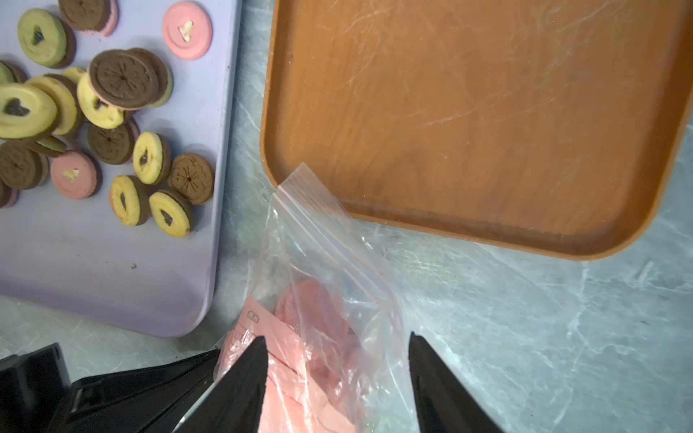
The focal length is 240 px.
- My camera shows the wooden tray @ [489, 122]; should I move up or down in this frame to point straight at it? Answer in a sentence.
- Go up to aim at the wooden tray @ [489, 122].
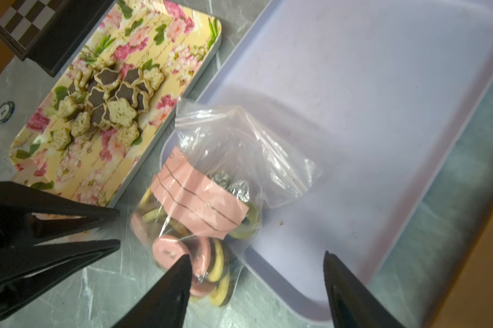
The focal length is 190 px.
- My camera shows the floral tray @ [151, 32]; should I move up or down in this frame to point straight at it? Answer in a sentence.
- Go up to aim at the floral tray @ [151, 32].
